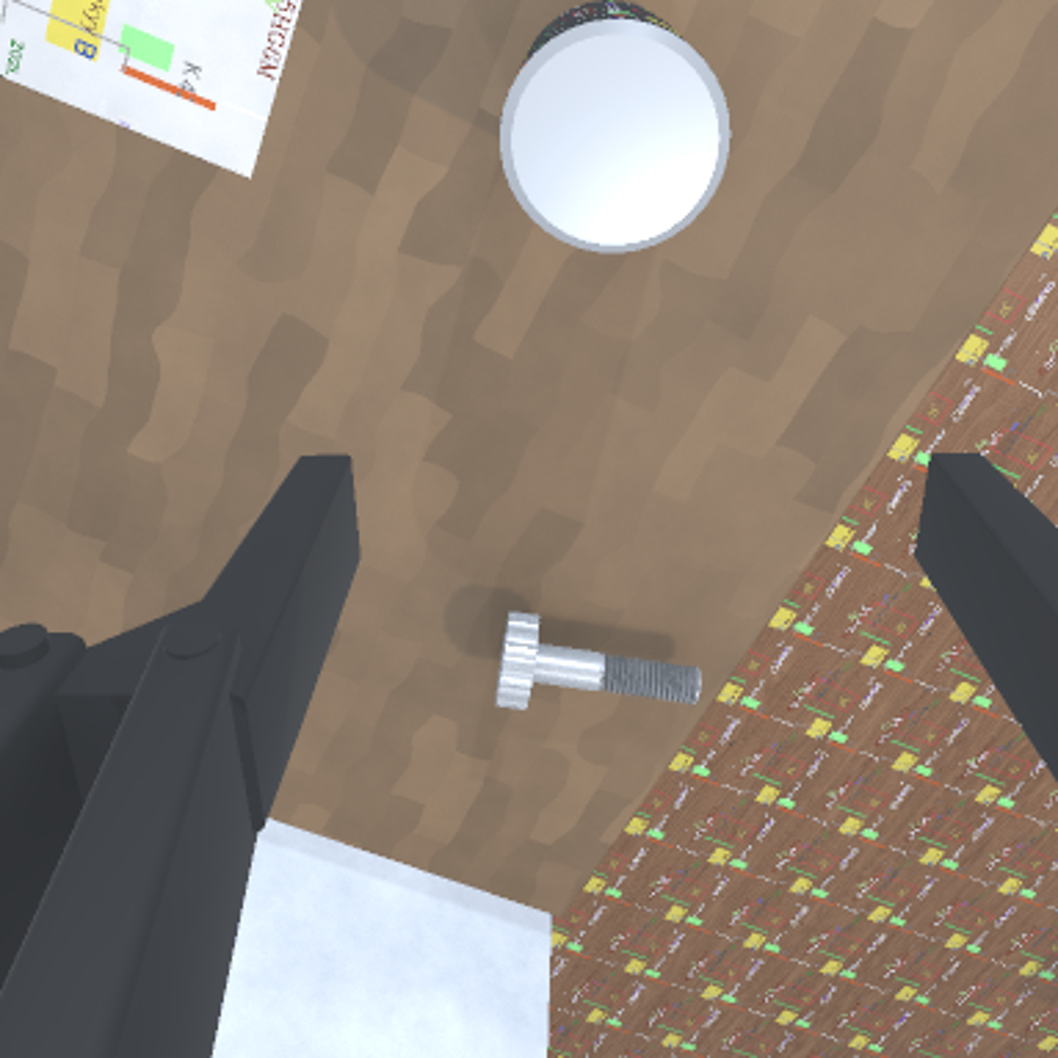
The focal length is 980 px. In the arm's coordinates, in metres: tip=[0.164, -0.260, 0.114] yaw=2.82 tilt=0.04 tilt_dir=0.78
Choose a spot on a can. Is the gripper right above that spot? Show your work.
Can: at (614, 128)
Where the gripper would land: (604, 172)
Gap right in the picture: about 0.004 m
Gap up in the picture: about 0.014 m
Picture right, in the arm's axes = (cos(yaw), sin(yaw)) = (cos(2.82), sin(2.82)) = (-0.949, 0.316)
Picture up, in the arm's axes = (-sin(yaw), cos(yaw)) = (-0.316, -0.949)
Move = gap right * picture right + gap up * picture up = 0.004 * (-0.949, 0.316) + 0.014 * (-0.316, -0.949) = (-0.008, -0.012) m
New position = tip + move = (0.164, -0.260) + (-0.008, -0.012) = (0.156, -0.272) m
Length of the move = sqrt((-0.008)^2 + (-0.012)^2) = 0.014 m
Lined up (within 0.02 m)? 0.014 < 0.02, so yes
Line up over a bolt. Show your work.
Bolt: at (581, 669)
Where the gripper would land: (604, 172)
Gap right in the picture: about -0.006 m
Gap up in the picture: about -0.270 m
Picture right, in the arm's axes = (cos(yaw), sin(yaw)) = (cos(2.82), sin(2.82)) = (-0.949, 0.316)
Picture up, in the arm's axes = (-sin(yaw), cos(yaw)) = (-0.316, -0.949)
Move = gap right * picture right + gap up * picture up = -0.006 * (-0.949, 0.316) + (-0.270) * (-0.316, -0.949) = (0.091, 0.254) m
New position = tip + move = (0.164, -0.260) + (0.091, 0.254) = (0.255, -0.006) m
Length of the move = sqrt(0.091^2 + 0.254^2) = 0.270 m
Already lined up (within 0.02 m)? 0.270 >= 0.02, so no
